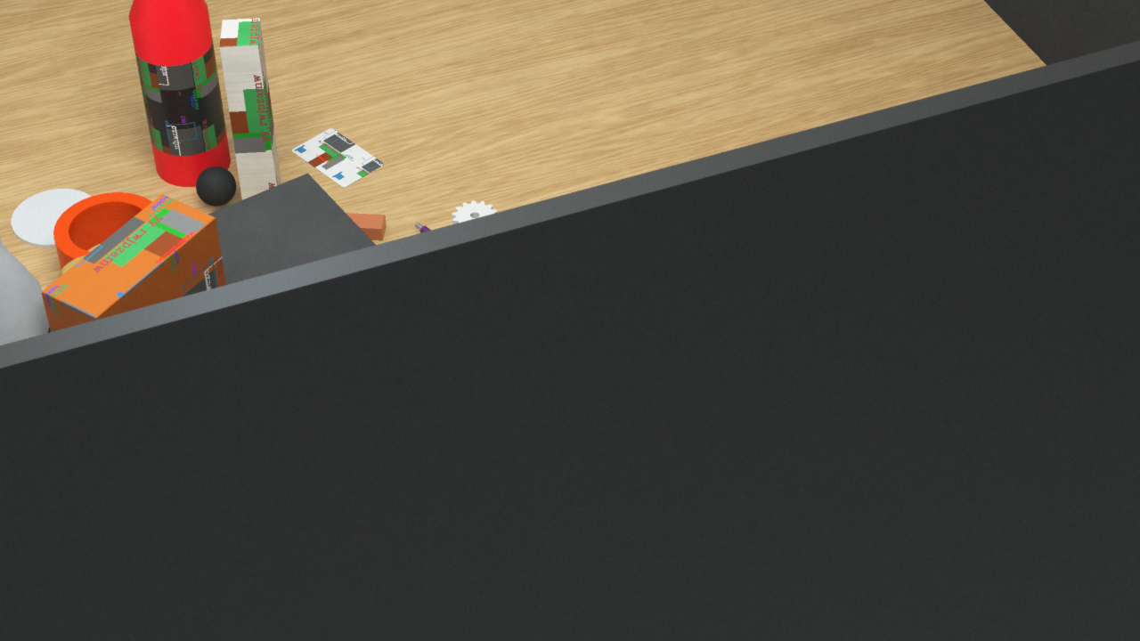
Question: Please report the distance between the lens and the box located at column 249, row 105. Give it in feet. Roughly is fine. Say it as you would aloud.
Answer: Seven feet.

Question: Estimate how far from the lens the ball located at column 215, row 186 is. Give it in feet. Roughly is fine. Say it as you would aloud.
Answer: Seven feet.

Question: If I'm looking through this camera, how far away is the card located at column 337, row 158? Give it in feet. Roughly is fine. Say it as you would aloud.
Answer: Seven feet.

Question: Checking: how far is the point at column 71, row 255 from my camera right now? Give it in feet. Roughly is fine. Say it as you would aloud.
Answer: Seven feet.

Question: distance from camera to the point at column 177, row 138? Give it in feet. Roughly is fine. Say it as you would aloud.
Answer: Seven feet.

